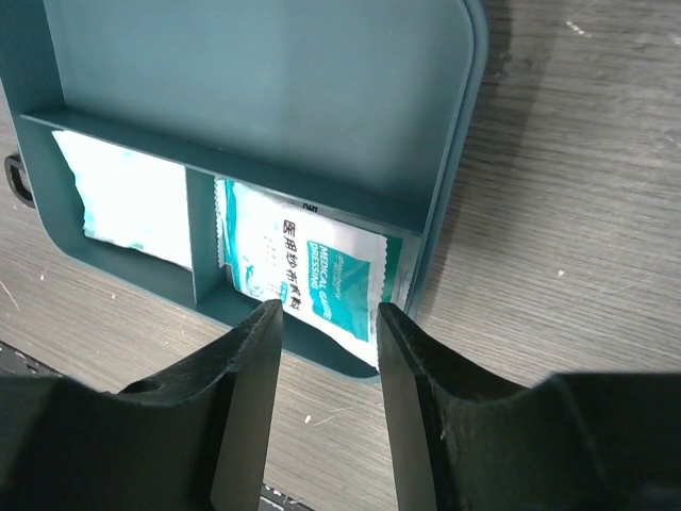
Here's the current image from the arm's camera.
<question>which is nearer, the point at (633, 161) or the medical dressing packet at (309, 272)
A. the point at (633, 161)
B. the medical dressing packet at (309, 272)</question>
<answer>A. the point at (633, 161)</answer>
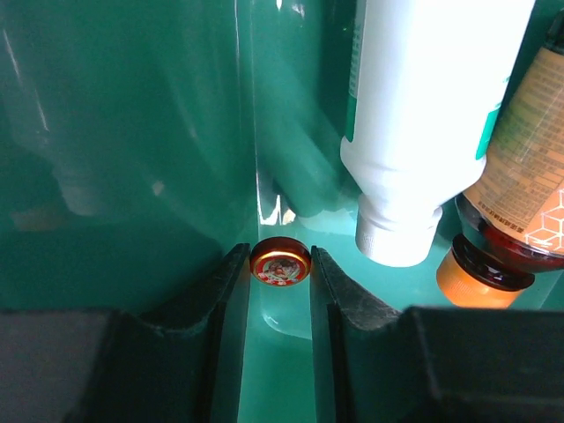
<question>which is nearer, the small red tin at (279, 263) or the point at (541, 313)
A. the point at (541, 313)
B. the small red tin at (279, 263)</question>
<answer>A. the point at (541, 313)</answer>
